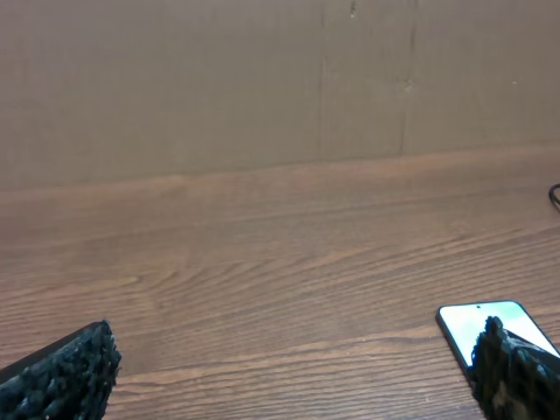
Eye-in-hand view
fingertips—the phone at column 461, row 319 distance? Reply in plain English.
I'd put it at 26.5 cm.
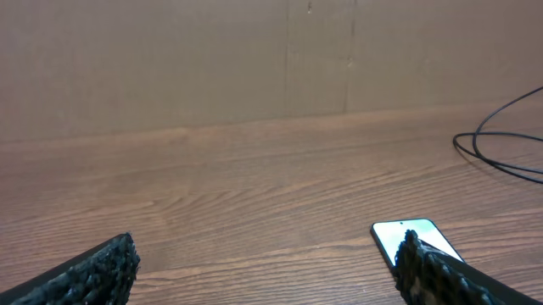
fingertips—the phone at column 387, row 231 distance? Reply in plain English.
I'd put it at 26.5 cm.
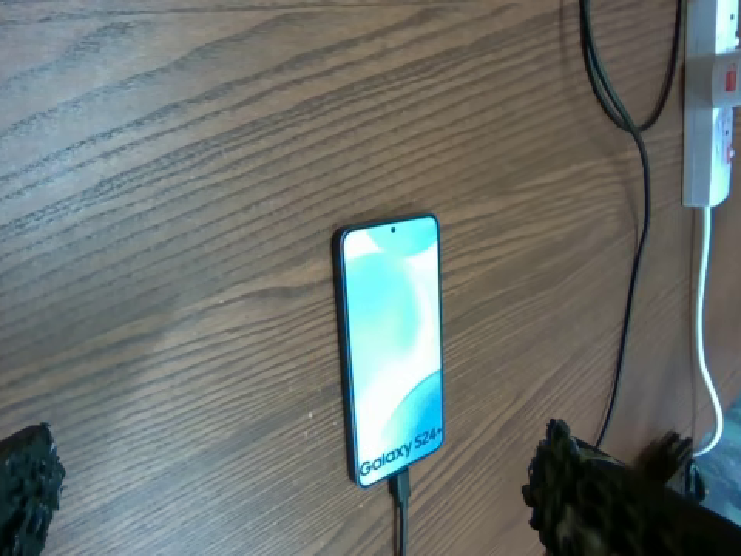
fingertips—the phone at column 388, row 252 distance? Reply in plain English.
I'd put it at 20.0 cm.
